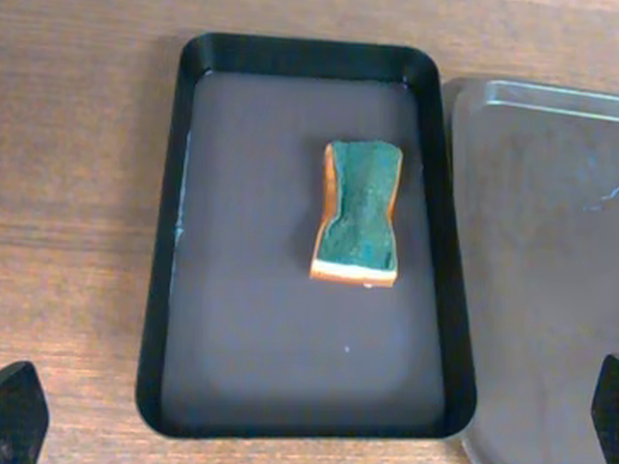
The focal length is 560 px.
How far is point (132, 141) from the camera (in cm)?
40.1
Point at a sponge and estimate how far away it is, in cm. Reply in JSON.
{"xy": [362, 213], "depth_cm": 36.3}
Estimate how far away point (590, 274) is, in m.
0.392
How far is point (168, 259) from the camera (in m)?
0.360
